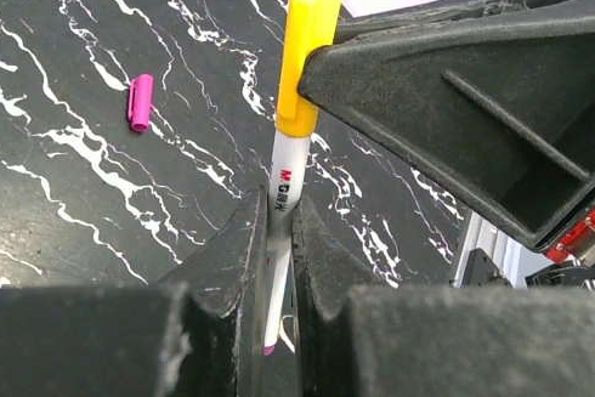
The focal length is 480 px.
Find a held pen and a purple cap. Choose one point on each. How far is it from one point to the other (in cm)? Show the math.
Held pen: pixel (281, 198), depth ≈ 13.7 cm
Purple cap: pixel (140, 101), depth ≈ 32.8 cm
Gap across the image ≈ 10.8 cm
Depth gap = 32.8 - 13.7 = 19.1 cm
Total distance = √(gap across the image² + depth gap²) = √(10.8² + 19.1²) = 21.9 cm
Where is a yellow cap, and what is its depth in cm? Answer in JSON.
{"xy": [310, 45], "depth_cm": 11.5}
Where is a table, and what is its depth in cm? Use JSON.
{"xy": [27, 154], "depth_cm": 27.4}
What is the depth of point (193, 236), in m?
0.32
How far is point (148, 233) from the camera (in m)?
0.30
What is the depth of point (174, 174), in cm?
33.0
